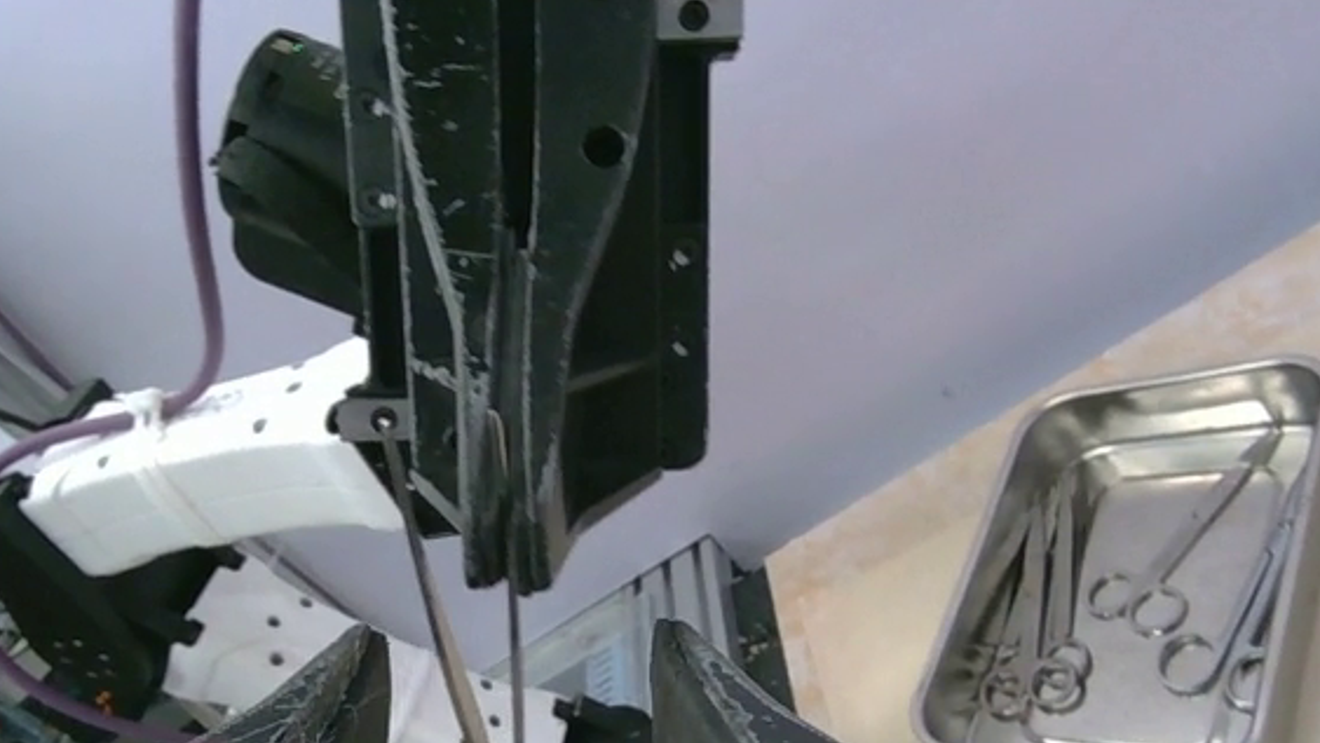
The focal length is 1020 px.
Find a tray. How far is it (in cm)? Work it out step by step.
Pixel: (1107, 711)
Edges: (978, 537), (1310, 599)
Apparent size = √((1310 − 978)² + (599 − 537)²) = 338 px
Actual size ≈ 16.5 cm
Depth = focal length × actual size ÷ apparent size = 1020 × 16.5 ÷ 338 = 49.8 cm
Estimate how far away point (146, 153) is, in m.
0.659
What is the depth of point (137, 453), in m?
0.398
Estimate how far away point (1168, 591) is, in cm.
50.9
